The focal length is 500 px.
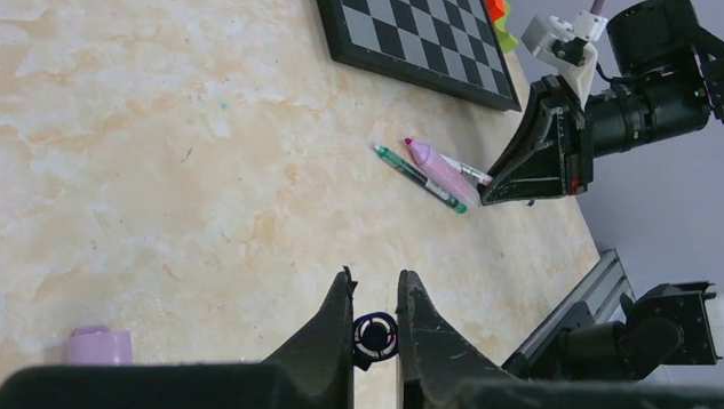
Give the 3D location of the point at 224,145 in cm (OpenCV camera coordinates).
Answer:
(-8.3, -3.5, 30.4)

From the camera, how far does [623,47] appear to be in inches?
17.16

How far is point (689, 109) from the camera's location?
0.41 m

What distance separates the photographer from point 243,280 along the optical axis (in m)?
0.28

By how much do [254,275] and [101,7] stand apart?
0.557 ft

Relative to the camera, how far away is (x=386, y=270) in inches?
14.50

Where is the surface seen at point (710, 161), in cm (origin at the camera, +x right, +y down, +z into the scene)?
(48.1, -5.9, 65.9)

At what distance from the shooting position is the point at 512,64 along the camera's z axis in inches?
28.02

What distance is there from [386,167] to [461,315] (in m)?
0.14

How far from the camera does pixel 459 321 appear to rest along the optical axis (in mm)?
411

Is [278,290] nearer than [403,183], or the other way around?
[278,290]

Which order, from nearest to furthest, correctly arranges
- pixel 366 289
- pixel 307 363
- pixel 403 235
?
pixel 307 363, pixel 366 289, pixel 403 235

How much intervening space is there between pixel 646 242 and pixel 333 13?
1.968 ft

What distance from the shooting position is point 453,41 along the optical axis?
0.54 meters

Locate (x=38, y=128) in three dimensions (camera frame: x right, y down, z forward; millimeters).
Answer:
(-149, -35, 232)

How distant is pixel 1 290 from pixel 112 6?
16.6cm

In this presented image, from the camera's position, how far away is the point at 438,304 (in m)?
0.40

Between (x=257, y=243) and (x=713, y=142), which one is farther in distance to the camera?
(x=713, y=142)

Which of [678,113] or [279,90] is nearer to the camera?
[279,90]

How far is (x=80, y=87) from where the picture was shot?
253 mm

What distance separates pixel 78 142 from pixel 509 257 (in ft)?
1.33

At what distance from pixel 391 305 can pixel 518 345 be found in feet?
0.59

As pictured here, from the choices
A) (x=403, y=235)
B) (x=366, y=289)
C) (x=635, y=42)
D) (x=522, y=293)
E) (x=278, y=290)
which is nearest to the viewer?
(x=278, y=290)
